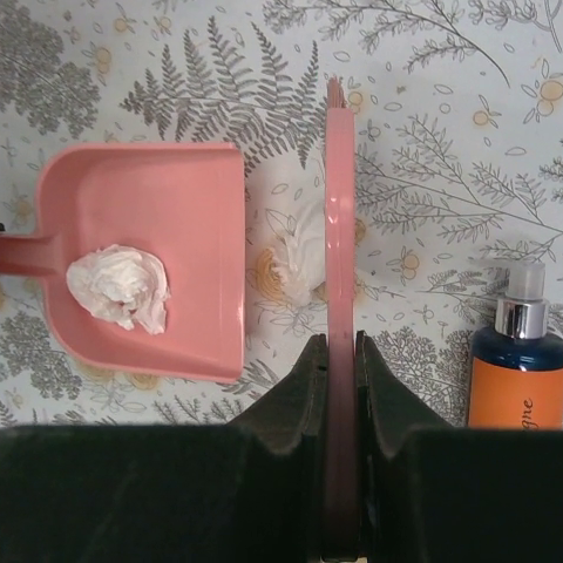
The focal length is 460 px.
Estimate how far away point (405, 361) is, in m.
0.31
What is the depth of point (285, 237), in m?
0.32
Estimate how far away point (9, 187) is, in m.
0.35
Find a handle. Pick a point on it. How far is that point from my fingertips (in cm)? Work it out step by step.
Where the fingertips would meet: pixel (344, 346), depth ≈ 14.9 cm
Handle: pixel (18, 255), depth ≈ 29.5 cm
Ahead = object depth − fingertip depth = 29.5 − 14.9 = 14.6 cm
Right of the fingertips ≈ -21.3 cm
Down from the fingertips ≈ -4.0 cm
Straight-line distance = √(ahead² + right² + down²) = √(14.6² + (-21.3)² + (-4.0)²) = 26.1 cm
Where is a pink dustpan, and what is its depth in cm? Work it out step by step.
Pixel: (164, 199)
Edges: (110, 144), (110, 367)
Size in pixels = 367 − 144 = 223 px
Physical size ≈ 14.2 cm
Depth = focal length × physical size / size in pixels = 460 × 14.2 / 223 = 29.3 cm
